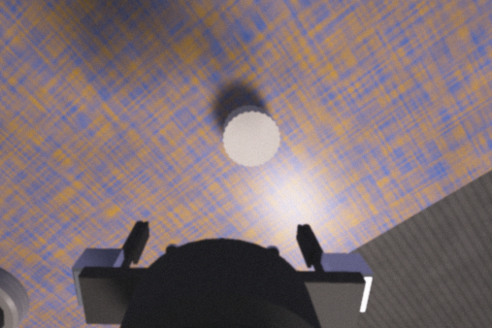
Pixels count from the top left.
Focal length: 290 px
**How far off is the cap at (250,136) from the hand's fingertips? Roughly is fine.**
About 8 cm.

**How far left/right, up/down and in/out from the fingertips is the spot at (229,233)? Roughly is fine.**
Right by 1 cm, down by 7 cm, forward by 10 cm.

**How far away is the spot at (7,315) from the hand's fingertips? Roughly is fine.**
About 27 cm.

